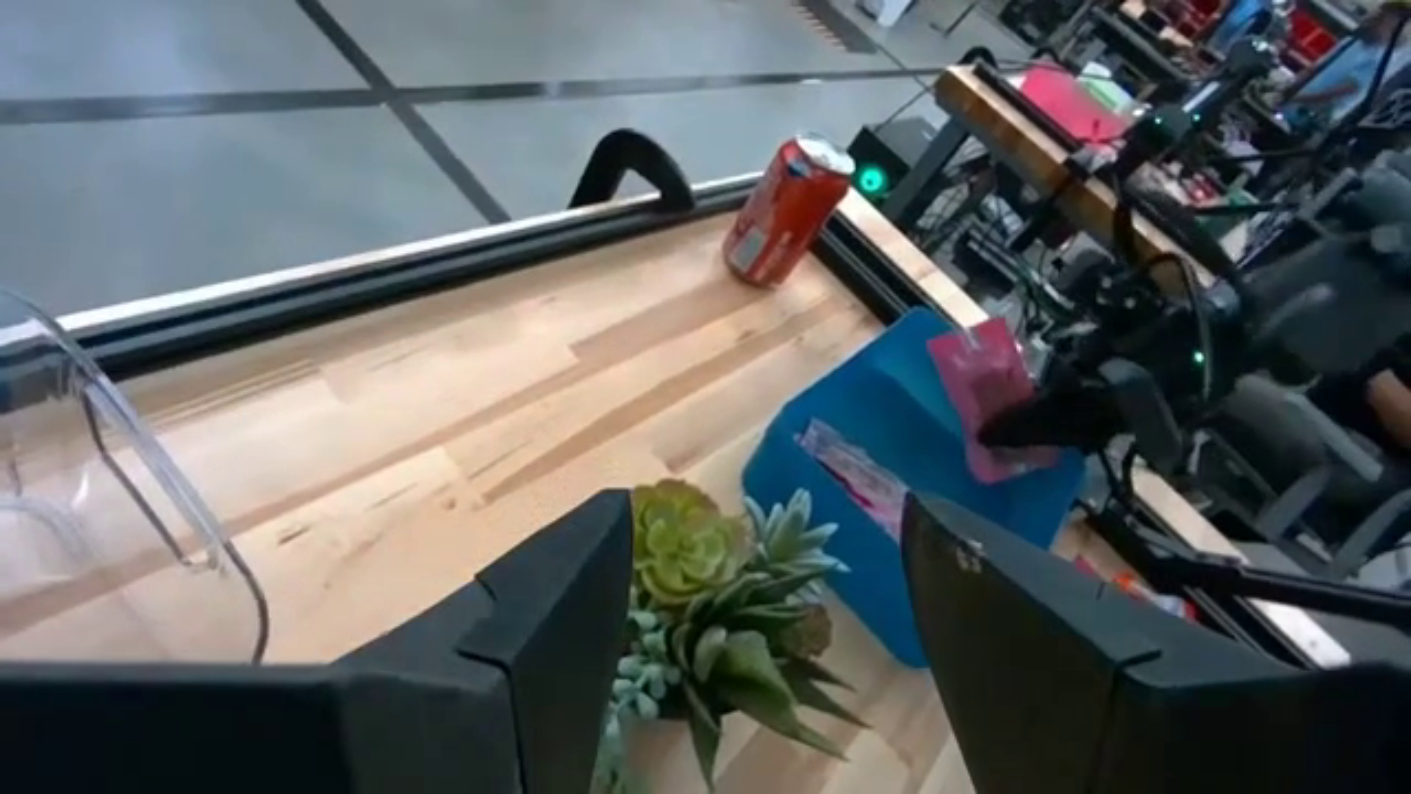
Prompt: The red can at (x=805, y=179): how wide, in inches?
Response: I'd put it at 2.5 inches.

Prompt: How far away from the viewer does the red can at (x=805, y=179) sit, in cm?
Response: Depth: 55.4 centimeters.

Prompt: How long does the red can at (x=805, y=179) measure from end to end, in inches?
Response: I'd put the red can at (x=805, y=179) at 5.1 inches.

